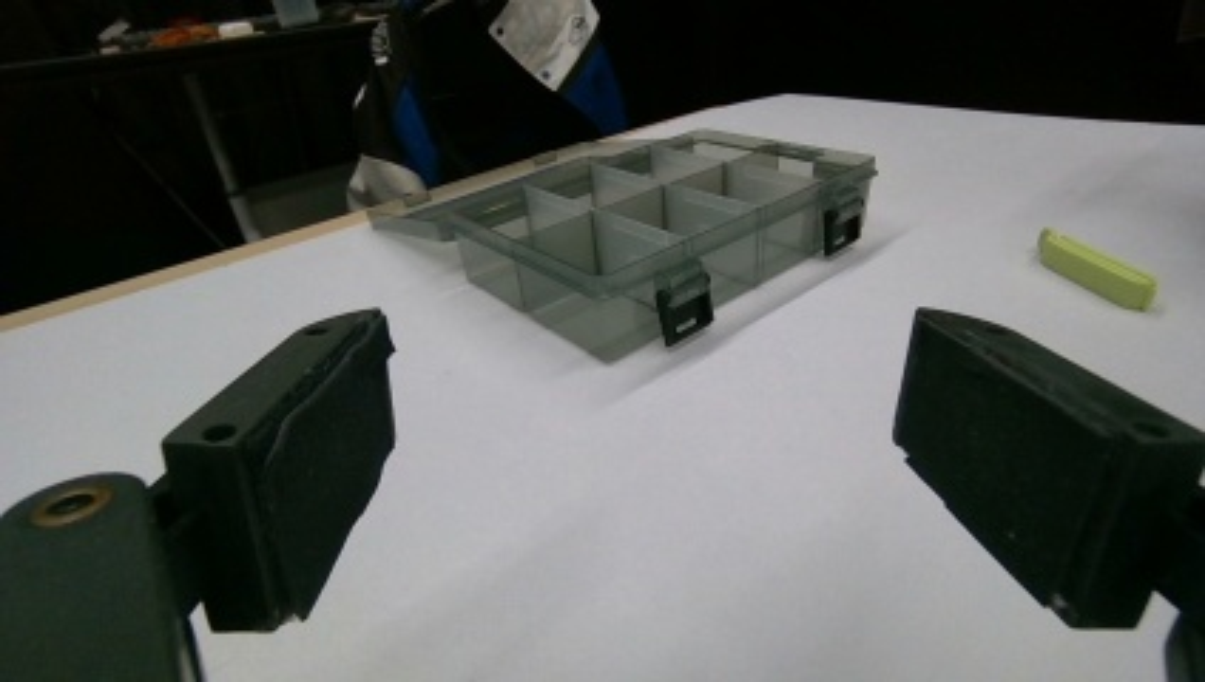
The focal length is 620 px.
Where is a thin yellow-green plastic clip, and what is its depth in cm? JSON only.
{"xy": [1106, 277], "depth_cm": 26.3}
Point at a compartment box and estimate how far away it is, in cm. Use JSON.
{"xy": [618, 240], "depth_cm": 29.6}
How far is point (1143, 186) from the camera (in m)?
0.372
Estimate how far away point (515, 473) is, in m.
0.207
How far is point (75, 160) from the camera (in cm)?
134.8
